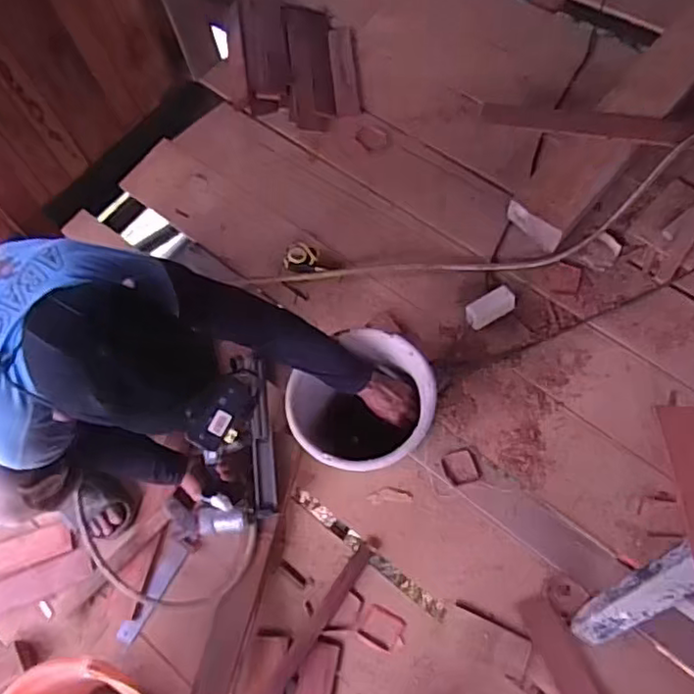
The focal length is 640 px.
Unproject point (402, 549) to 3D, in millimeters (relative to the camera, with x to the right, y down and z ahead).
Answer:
(110, 402, 1274)

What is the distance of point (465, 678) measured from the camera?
117.6cm

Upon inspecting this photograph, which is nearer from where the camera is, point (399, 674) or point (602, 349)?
point (399, 674)

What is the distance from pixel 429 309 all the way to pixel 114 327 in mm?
858

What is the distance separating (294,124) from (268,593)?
3.658 feet

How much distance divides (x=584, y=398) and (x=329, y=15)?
1.20 m

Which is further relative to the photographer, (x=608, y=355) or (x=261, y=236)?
(x=261, y=236)

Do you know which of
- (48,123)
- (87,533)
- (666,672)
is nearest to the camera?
(666,672)

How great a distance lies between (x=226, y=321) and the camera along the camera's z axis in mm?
1171

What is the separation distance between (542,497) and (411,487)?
0.26m

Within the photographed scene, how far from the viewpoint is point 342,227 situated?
5.173 feet

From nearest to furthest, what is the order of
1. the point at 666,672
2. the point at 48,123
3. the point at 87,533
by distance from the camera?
the point at 666,672, the point at 87,533, the point at 48,123

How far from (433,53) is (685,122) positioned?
63.7 centimetres

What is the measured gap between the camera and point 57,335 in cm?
73.3

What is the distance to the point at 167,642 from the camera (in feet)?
4.10

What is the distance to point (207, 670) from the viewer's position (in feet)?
4.00

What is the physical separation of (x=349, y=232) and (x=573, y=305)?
552mm

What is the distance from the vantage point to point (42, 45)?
138.9 cm

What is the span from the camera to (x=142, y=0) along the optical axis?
4.855 feet

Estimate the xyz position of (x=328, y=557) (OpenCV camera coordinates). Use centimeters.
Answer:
(-3.7, 42.4, 129.6)

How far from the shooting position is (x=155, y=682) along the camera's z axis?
122.1cm

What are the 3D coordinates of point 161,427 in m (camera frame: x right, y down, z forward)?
(-0.238, 0.103, 0.821)

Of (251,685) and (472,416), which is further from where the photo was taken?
(472,416)
